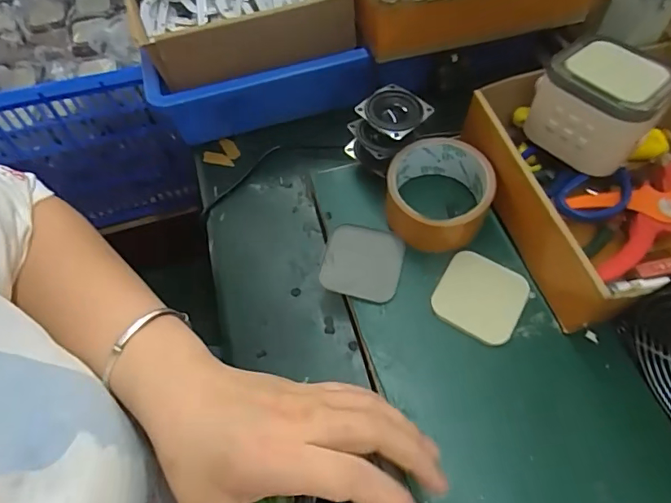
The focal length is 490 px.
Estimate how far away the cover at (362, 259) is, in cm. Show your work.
Opposite edges: (323, 253), (400, 273)
Real size ~ 6.7 cm
Size in pixels = sqrt((400 - 323)**2 + (273 - 253)**2) = 80 px
Distance = focal length * real size / size in pixels = 490 * 6.7 / 80 = 41.0 cm
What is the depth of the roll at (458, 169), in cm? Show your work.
Opposite edges: (441, 137), (441, 252)
Real size ~ 9.9 cm
Size in pixels = 252 - 137 = 115 px
Distance = focal length * real size / size in pixels = 490 * 9.9 / 115 = 42.2 cm
